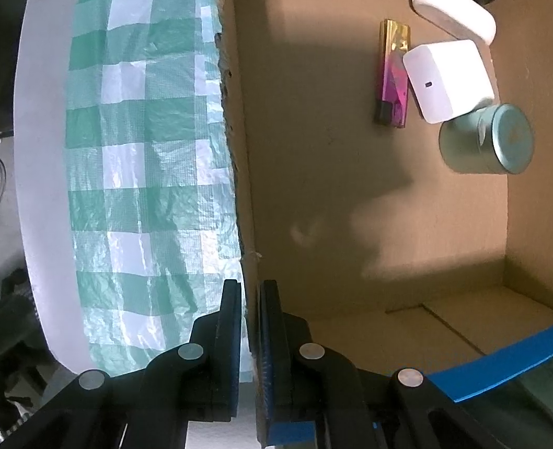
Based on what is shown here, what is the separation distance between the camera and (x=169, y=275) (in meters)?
0.209

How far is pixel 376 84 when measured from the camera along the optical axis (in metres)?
0.202

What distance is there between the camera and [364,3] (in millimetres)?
192

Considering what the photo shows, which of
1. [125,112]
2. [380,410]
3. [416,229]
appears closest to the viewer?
[380,410]

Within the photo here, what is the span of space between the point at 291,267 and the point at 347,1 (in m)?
0.198

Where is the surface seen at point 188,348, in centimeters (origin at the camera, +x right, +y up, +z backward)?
(-2.3, -3.4, -8.1)

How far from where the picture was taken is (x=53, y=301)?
0.673 feet

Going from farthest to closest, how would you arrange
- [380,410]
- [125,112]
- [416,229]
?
[416,229] > [125,112] > [380,410]

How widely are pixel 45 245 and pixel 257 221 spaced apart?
16.4 cm

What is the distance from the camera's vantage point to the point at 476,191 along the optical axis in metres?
0.221

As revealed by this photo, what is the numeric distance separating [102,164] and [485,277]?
31.5 cm

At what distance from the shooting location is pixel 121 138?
193 millimetres

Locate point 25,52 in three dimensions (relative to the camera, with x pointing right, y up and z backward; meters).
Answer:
(-0.200, 0.138, -0.172)

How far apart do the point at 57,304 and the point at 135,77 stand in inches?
7.28

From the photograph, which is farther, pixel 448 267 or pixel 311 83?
pixel 448 267

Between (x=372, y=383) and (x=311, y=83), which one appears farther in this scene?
(x=311, y=83)

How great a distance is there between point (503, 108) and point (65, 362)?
374 millimetres

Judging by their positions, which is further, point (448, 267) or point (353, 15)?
point (448, 267)

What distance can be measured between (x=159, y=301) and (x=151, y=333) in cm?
2.8

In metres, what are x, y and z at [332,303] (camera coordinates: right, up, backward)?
(0.040, -0.056, -0.221)

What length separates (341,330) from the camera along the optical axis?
20.1 centimetres

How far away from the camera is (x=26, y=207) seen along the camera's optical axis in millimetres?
192

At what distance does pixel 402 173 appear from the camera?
0.213 meters
